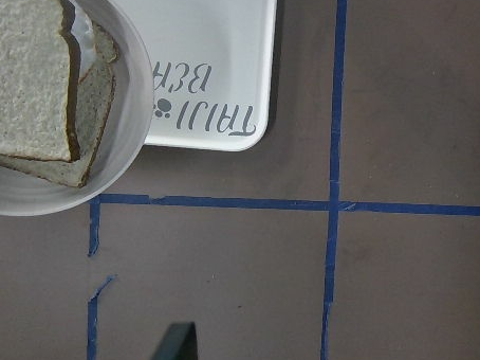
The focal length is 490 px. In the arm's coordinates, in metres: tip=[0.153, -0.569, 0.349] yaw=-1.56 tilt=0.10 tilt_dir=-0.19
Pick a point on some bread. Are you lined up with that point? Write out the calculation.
Bread: pixel (21, 87)
Where the gripper would land: (313, 212)
Error right in the image: about -0.195 m
Error up in the image: about 0.108 m
Image right, in the arm's axes = (cos(yaw), sin(yaw)) = (cos(-1.56), sin(-1.56)) = (0.011, -1.000)
Image up, in the arm's axes = (-sin(yaw), cos(yaw)) = (1.000, 0.011)
Move = error right * image right + error up * image up = -0.195 * (0.011, -1.000) + 0.108 * (1.000, 0.011) = (0.106, 0.196) m
Target = tip + move = (0.153, -0.569) + (0.106, 0.196) = (0.259, -0.373) m
Distance to move = sqrt(0.106^2 + 0.196^2) = 0.223 m
Lined up (within 0.02 m)? 0.223 >= 0.02, so no
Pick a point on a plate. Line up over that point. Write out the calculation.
Plate: pixel (2, 191)
Where the gripper would land: (313, 212)
Error right in the image: about -0.233 m
Error up in the image: about 0.038 m
Image right, in the arm's axes = (cos(yaw), sin(yaw)) = (cos(-1.56), sin(-1.56)) = (0.011, -1.000)
Image up, in the arm's axes = (-sin(yaw), cos(yaw)) = (1.000, 0.011)
Move = error right * image right + error up * image up = -0.233 * (0.011, -1.000) + 0.038 * (1.000, 0.011) = (0.035, 0.233) m
Target = tip + move = (0.153, -0.569) + (0.035, 0.233) = (0.188, -0.336) m
Distance to move = sqrt(0.035^2 + 0.233^2) = 0.236 m
Lined up already (within 0.02 m)? 0.236 >= 0.02, so no
